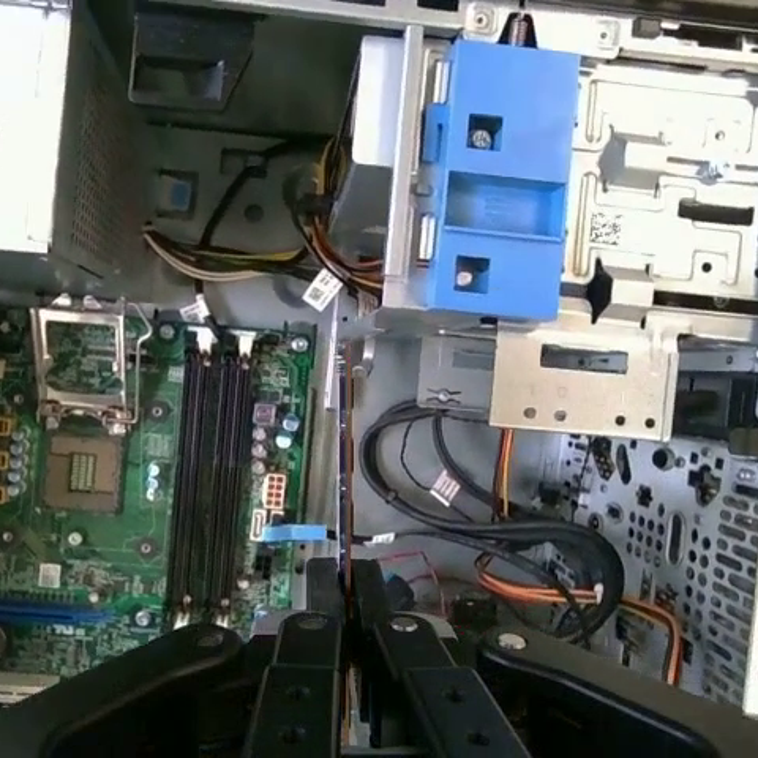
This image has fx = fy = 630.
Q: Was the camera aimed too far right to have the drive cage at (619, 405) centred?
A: no
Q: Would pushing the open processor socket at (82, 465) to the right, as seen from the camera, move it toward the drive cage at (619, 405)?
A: yes
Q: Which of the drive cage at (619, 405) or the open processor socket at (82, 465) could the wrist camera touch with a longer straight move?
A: the open processor socket
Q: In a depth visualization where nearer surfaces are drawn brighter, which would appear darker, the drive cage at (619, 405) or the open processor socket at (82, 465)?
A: the open processor socket
